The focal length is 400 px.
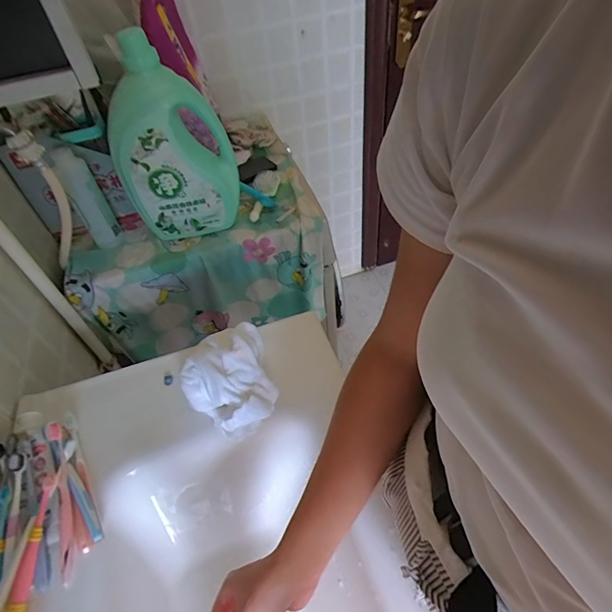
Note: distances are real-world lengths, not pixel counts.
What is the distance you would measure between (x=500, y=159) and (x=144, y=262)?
30.60 inches

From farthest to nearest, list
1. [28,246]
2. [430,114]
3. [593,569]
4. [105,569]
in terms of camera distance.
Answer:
1. [28,246]
2. [105,569]
3. [430,114]
4. [593,569]

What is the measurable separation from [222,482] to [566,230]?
0.55 m

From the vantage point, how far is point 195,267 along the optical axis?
2.718 ft

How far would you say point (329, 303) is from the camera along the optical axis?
1.10 metres

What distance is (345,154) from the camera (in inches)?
57.02

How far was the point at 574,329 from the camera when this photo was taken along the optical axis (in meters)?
0.15

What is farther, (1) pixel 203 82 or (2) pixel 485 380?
(1) pixel 203 82

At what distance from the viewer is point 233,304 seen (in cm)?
93.9

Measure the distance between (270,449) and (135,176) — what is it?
55.9 cm

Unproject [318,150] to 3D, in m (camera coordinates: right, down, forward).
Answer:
(0.045, -0.552, 1.406)

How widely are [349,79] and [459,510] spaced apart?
51.68 inches

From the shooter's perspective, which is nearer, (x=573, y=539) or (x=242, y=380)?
(x=573, y=539)

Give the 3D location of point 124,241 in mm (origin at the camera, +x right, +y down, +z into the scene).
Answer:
(-401, -144, 878)

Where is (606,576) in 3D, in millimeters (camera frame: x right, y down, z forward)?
(109, 98, 144)

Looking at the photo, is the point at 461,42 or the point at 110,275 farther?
the point at 110,275

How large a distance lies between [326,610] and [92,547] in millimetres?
293

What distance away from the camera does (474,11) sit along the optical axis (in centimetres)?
18.1

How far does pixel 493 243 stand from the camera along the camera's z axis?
0.18m

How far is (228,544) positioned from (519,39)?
0.62 m

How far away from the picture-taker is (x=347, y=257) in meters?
1.81

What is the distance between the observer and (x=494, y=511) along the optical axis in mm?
242

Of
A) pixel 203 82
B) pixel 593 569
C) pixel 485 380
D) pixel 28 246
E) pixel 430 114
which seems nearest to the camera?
pixel 593 569
